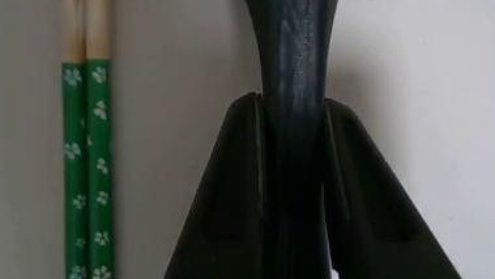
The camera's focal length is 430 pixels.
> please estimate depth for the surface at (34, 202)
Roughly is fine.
0.14 m
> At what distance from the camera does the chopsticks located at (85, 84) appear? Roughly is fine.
0.14 m
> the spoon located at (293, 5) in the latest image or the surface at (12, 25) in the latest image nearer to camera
The spoon located at (293, 5) in the latest image
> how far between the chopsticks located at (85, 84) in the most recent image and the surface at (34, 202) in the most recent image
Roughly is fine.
0.04 m
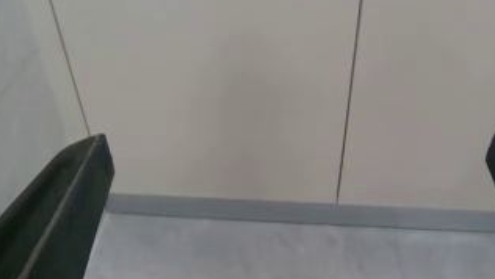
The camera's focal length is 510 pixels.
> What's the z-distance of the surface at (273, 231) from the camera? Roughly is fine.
1.01 m
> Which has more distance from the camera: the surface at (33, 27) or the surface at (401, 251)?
The surface at (401, 251)
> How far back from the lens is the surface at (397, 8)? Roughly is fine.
0.67 m
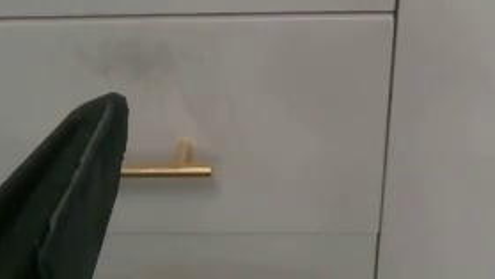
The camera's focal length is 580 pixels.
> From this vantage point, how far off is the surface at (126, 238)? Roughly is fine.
0.60 m
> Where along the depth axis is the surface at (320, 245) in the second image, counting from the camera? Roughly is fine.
0.98 m
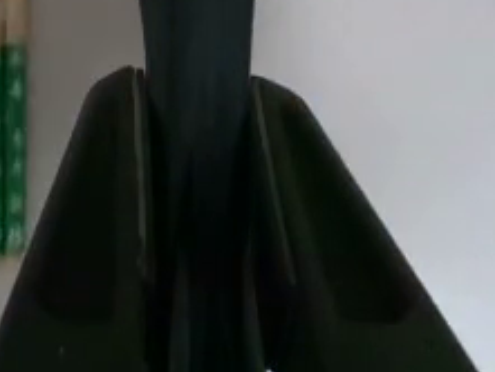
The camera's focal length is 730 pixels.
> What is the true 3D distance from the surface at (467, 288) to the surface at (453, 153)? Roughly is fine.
0.05 m
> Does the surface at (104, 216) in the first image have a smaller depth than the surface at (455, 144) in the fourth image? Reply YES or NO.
YES
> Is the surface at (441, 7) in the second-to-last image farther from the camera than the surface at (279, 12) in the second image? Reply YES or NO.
NO
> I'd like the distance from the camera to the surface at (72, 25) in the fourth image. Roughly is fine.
0.25 m
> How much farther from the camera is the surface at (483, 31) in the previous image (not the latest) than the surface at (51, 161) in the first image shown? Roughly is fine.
0.24 m
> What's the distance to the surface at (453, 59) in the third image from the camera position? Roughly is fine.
0.41 m
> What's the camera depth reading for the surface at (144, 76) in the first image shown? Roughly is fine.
0.14 m
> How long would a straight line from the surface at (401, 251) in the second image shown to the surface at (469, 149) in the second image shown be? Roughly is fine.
0.26 m
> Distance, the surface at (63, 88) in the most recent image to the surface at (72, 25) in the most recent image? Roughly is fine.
0.02 m
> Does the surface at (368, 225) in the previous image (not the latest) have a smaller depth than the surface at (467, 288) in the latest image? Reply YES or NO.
NO
